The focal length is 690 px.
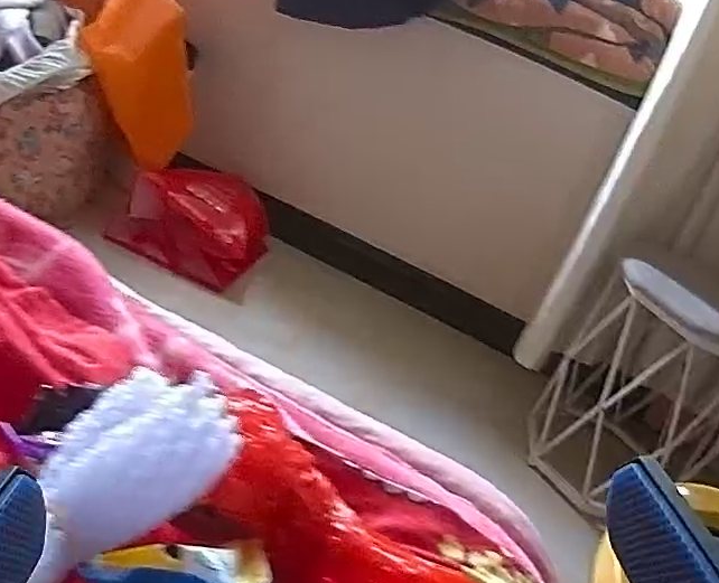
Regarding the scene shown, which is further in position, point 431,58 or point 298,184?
point 298,184

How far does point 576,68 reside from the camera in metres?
1.33

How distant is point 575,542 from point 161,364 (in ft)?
3.22

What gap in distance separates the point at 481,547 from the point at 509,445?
100.8 centimetres

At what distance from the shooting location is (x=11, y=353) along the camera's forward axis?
291 mm

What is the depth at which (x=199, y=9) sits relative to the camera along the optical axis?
155.6cm

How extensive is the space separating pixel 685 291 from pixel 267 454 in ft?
3.37

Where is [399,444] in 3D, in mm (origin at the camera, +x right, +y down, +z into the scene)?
(24, 92, 410)

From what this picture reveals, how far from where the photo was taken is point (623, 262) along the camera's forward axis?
1.14m

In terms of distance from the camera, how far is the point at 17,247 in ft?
1.32

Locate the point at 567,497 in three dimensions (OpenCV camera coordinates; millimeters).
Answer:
(392, 384, 1212)

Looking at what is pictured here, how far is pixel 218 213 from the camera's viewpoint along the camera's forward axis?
1487 mm

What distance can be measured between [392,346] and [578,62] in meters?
0.72

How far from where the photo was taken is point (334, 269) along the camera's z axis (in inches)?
66.94

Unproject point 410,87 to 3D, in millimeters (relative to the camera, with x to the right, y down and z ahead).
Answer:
(115, -446, 1466)

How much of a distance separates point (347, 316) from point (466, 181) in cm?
39.8

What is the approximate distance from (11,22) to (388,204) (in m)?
0.92

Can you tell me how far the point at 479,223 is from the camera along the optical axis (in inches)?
60.10

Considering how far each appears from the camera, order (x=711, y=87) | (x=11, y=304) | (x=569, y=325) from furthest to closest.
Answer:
(x=569, y=325) > (x=711, y=87) > (x=11, y=304)

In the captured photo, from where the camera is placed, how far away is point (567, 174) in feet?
4.64

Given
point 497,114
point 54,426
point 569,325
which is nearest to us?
point 54,426

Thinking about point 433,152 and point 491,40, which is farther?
point 433,152

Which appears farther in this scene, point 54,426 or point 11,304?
point 11,304
